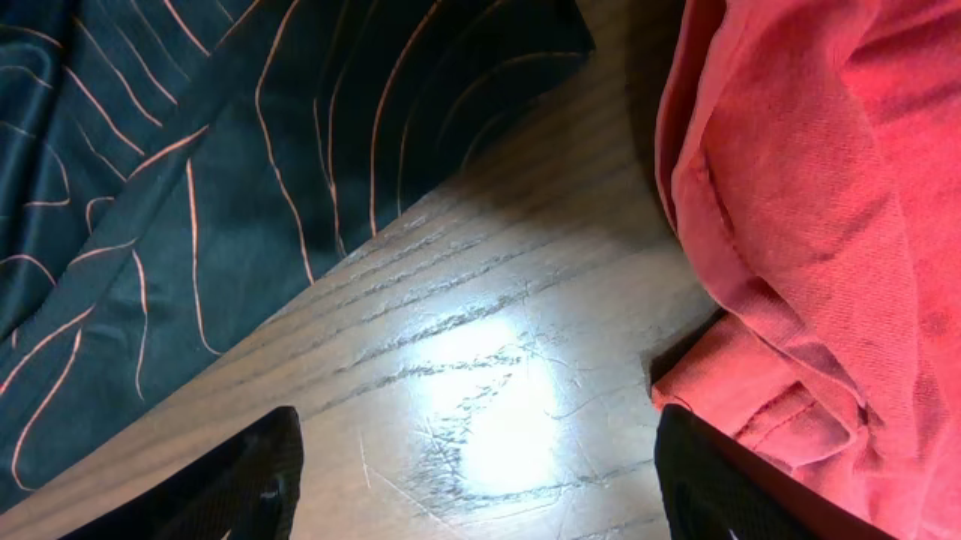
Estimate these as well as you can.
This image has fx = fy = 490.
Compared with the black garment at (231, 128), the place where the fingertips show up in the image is lower.
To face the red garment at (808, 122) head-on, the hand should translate 7.5 cm right and 5.6 cm up.
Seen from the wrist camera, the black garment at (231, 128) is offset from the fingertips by 6.2 cm left.
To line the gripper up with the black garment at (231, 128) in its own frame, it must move 5.2 cm up.
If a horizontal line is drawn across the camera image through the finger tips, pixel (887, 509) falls below it.
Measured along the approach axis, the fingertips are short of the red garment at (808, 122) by 4.2 cm.
